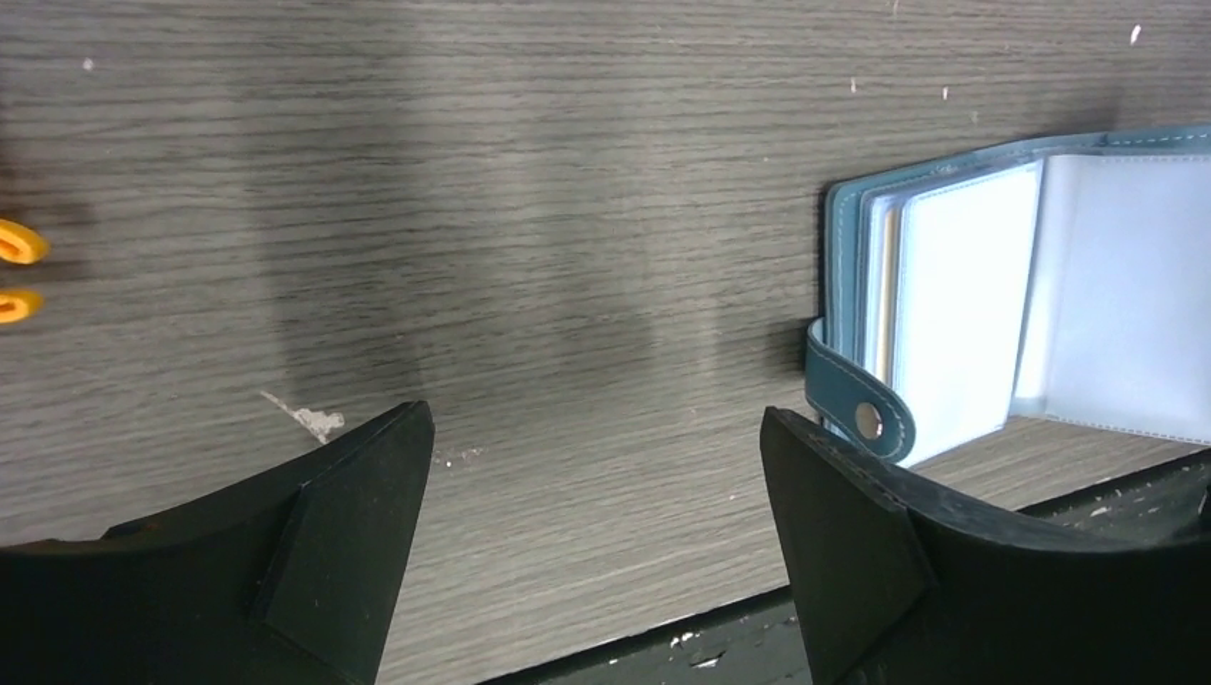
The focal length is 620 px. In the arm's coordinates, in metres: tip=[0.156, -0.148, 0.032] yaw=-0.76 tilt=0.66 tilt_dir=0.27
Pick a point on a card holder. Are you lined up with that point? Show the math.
Card holder: pixel (1020, 250)
Spot straight below the gripper: (563, 387)
Error right in the picture ≈ 0.149 m
Error up in the picture ≈ 0.032 m
Picture right, in the arm's axes = (cos(yaw), sin(yaw)) = (cos(-0.76), sin(-0.76)) = (0.725, -0.689)
Picture up, in the arm's axes = (-sin(yaw), cos(yaw)) = (0.689, 0.725)
Move = error right × picture right + error up × picture up = 0.149 × (0.725, -0.689) + 0.032 × (0.689, 0.725) = (0.130, -0.079) m
New position = tip + move = (0.156, -0.148) + (0.130, -0.079) = (0.286, -0.227) m
Length of the move = √(0.130² + (-0.079)²) = 0.152 m
Lined up (within 0.02 m)? 0.152 ≥ 0.02, so no
